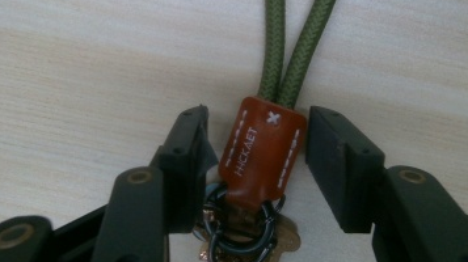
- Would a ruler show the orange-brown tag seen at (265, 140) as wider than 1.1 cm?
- Yes.
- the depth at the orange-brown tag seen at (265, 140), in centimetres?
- Estimated at 8.7 cm.
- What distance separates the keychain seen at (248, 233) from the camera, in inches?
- 3.7 in from the camera.
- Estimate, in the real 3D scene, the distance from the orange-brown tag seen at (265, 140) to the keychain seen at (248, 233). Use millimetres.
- That's roughly 33 mm.
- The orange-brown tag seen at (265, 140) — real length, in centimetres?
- I'd say 3.4 cm.
